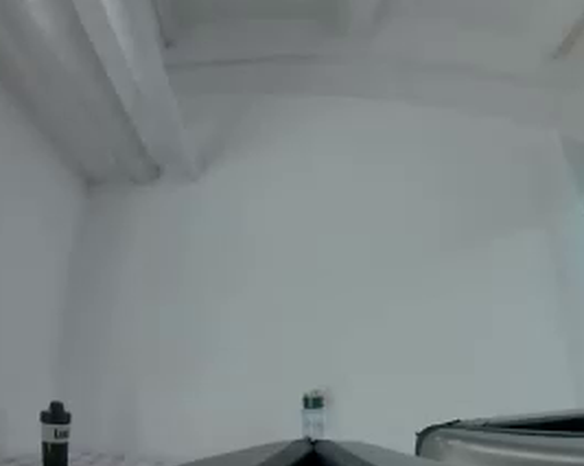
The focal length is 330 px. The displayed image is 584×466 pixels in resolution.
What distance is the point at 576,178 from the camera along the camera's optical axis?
156.0 centimetres

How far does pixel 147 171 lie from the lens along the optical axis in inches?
54.63

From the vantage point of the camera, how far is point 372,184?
1.457 metres

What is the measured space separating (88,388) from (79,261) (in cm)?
52.1

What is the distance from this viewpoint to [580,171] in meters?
1.584

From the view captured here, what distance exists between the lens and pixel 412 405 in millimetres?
1050

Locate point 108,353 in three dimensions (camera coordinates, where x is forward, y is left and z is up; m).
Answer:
(1.113, 0.700, -0.439)

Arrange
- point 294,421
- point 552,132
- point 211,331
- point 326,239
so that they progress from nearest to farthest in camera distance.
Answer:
point 294,421 → point 211,331 → point 326,239 → point 552,132

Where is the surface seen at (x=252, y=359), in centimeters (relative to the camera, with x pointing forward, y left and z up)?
(112.0, 14.5, -45.2)

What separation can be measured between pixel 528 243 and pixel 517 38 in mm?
1704

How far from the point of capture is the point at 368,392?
1.072 metres

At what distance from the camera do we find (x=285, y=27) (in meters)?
2.108

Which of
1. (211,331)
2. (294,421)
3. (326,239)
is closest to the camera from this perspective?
(294,421)

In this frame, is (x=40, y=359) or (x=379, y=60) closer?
(x=40, y=359)

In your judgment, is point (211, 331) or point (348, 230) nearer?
point (211, 331)

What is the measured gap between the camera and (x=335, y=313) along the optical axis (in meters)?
1.199

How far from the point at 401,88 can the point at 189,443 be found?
203.5 cm

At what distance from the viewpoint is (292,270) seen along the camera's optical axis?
127.2cm

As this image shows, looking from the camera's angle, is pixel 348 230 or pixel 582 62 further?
pixel 582 62

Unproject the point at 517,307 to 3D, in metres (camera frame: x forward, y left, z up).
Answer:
(1.218, -0.976, -0.308)

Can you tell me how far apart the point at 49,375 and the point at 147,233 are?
2.283 feet

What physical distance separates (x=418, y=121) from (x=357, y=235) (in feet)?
2.606

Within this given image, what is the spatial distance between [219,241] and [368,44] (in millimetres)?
1657
